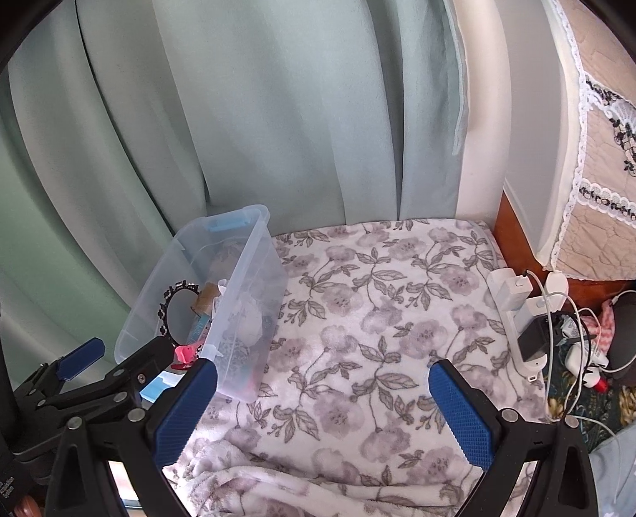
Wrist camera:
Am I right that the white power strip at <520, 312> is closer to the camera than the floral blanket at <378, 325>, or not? Yes
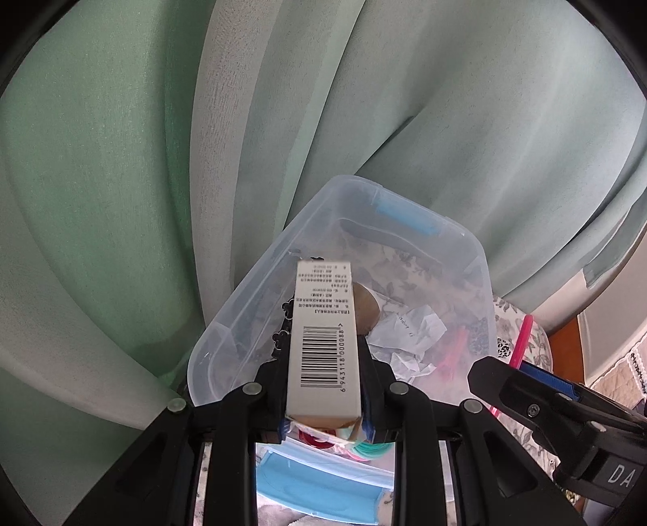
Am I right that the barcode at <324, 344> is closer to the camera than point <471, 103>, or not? Yes
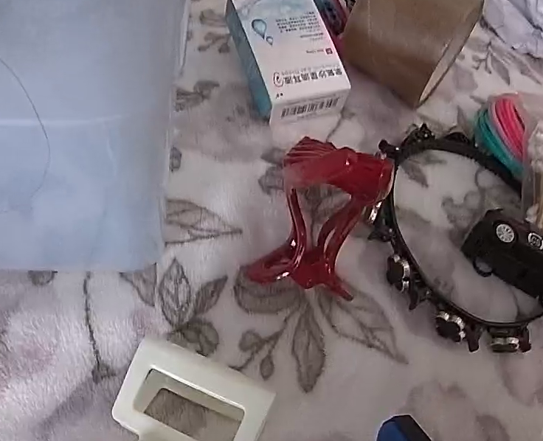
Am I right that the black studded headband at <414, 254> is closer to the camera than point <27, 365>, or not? No
